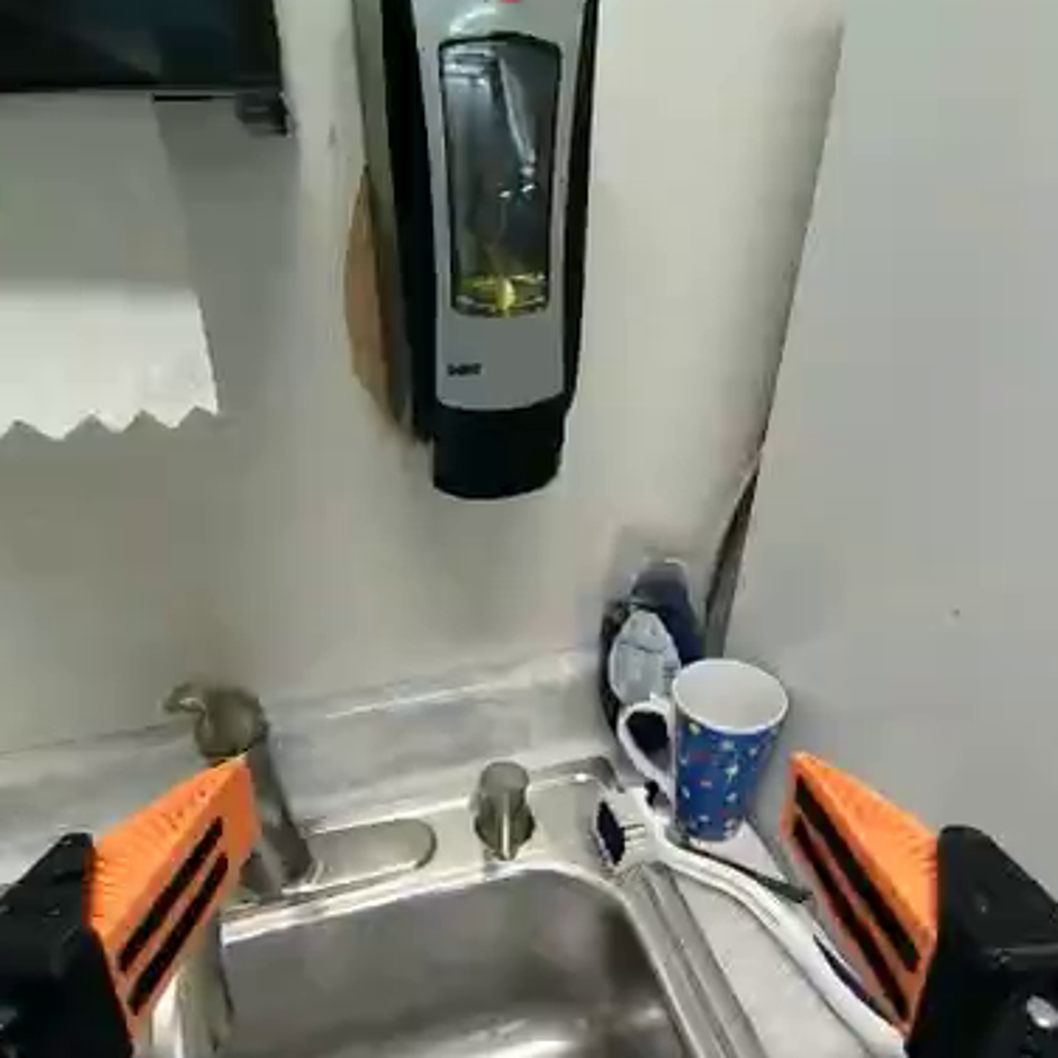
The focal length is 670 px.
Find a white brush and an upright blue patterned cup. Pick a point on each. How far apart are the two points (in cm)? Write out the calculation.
White brush: at (772, 921), depth ≈ 49.9 cm
Upright blue patterned cup: at (724, 747), depth ≈ 50.7 cm
Difference in the image plane ≈ 13.3 cm
Depth difference = 50.7 - 49.9 = 0.8 cm
Straight-line distance = sqrt(difference in the image plane^2 + depth difference^2) = sqrt(13.3^2 + 0.8^2) = 13.3 cm
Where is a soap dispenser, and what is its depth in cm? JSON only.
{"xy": [499, 167], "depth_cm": 33.6}
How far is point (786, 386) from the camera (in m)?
0.481
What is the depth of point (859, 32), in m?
0.375
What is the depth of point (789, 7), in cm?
40.2
